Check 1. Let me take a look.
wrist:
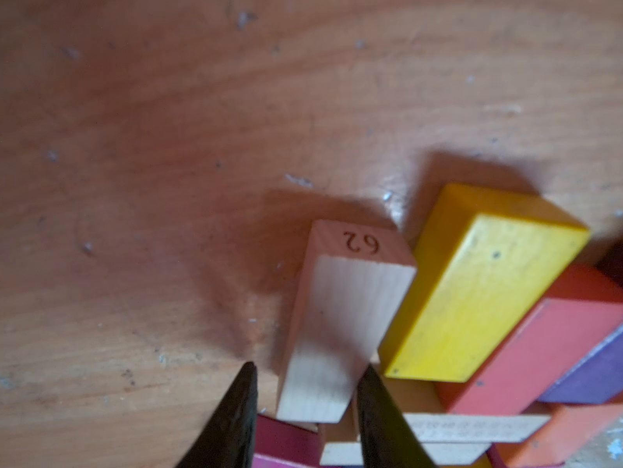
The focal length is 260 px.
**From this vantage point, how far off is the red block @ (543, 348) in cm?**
8.2

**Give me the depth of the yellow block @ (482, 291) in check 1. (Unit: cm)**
6.8

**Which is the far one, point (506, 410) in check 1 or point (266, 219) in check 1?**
point (506, 410) in check 1

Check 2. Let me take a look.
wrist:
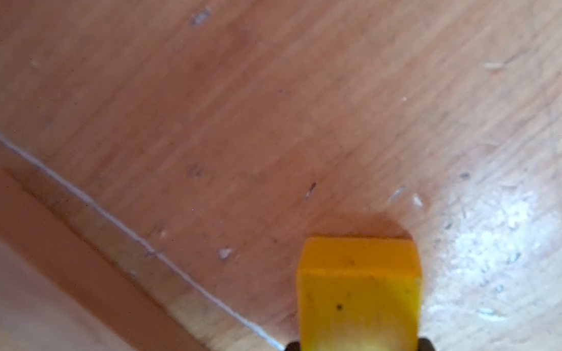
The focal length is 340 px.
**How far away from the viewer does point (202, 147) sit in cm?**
8.9

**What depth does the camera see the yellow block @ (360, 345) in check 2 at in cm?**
8.3

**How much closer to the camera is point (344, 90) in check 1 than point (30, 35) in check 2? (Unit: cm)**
3.5

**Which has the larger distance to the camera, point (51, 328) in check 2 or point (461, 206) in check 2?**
point (51, 328) in check 2

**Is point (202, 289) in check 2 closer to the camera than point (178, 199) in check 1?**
No.

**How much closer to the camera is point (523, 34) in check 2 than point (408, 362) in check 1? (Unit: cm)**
2.3

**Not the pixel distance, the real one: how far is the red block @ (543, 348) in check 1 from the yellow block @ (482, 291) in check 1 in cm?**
3.7

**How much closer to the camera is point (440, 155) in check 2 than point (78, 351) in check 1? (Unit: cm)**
2.1

